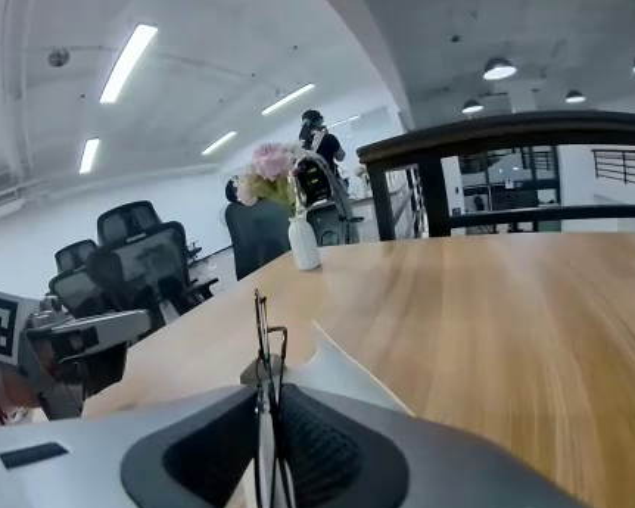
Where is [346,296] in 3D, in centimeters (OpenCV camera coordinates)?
(5.0, 7.0, 36.4)

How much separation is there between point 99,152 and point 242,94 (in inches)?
139.69

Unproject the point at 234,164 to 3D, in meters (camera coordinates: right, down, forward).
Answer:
(-2.023, -2.338, 5.234)

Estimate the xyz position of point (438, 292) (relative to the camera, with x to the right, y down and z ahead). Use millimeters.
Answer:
(178, 53, 313)

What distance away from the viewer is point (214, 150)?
209.33 inches

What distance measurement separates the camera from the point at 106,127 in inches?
113.74

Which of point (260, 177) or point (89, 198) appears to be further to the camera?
point (89, 198)

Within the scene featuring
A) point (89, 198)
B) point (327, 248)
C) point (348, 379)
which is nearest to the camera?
point (348, 379)

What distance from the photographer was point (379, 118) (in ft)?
14.28

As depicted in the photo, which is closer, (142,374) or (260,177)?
(142,374)

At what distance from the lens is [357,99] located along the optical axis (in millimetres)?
4359

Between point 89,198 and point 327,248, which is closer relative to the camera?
point 327,248

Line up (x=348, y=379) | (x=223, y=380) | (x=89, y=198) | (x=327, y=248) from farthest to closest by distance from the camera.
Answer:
(x=89, y=198), (x=327, y=248), (x=223, y=380), (x=348, y=379)

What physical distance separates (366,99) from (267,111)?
2069 mm

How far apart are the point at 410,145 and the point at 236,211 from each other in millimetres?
982

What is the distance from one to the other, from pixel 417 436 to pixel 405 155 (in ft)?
2.08

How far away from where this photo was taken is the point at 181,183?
4.81 m

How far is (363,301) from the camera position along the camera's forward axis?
337 millimetres

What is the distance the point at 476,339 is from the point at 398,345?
84 millimetres

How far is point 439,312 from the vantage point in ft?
0.88

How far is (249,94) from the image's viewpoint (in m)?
4.34

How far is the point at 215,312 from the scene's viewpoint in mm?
408

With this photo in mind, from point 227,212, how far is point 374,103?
4.53 metres
